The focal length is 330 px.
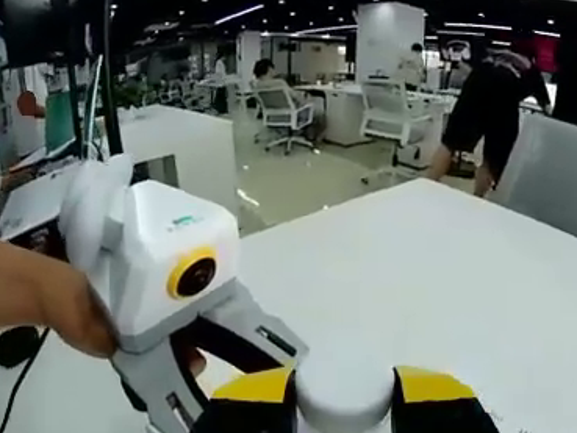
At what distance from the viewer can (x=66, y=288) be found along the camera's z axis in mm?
169

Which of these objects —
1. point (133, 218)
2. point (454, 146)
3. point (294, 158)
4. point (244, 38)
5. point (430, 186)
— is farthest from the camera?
point (244, 38)

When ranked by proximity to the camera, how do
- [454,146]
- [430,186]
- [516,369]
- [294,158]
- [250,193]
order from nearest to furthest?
[516,369]
[430,186]
[454,146]
[250,193]
[294,158]

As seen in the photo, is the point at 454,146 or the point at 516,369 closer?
the point at 516,369

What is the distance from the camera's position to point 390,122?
2673mm

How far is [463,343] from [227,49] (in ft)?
19.97

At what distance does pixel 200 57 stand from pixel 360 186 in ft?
13.93

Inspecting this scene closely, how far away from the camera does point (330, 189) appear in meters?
2.88

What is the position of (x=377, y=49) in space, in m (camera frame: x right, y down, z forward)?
(1.346, -2.706, 4.681)

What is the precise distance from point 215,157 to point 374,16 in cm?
419.1

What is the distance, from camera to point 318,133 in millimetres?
4127

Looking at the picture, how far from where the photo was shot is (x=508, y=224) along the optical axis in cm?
66.2

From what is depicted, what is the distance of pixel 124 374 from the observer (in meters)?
0.14

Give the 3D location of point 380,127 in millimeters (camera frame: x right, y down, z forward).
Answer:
(795, -790, 2749)

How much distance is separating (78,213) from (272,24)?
611.7 cm

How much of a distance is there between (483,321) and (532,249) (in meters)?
0.29

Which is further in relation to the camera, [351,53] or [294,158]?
[351,53]

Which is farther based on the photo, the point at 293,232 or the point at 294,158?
the point at 294,158

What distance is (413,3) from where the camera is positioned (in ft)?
14.85

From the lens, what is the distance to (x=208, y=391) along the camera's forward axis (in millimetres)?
344

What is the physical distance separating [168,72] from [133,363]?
6086mm

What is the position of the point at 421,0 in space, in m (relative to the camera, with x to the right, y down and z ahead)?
(2.106, -3.729, 4.421)

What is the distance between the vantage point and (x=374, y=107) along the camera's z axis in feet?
9.40
